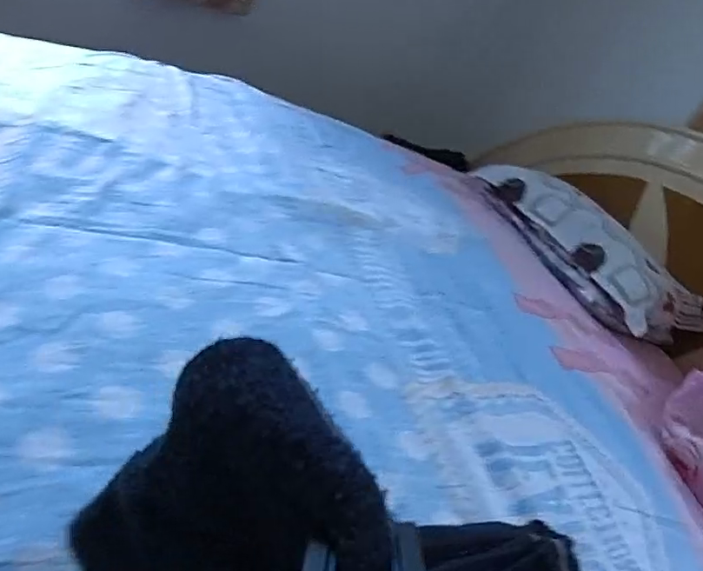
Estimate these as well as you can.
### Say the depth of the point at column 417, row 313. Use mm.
587 mm

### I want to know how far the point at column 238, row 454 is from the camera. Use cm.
12.4 cm

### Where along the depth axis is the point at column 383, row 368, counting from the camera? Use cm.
46.6 cm

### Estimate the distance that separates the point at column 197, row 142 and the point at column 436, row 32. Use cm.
159.7 cm

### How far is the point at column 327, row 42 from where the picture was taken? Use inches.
73.0 in

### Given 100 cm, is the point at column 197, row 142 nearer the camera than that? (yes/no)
yes

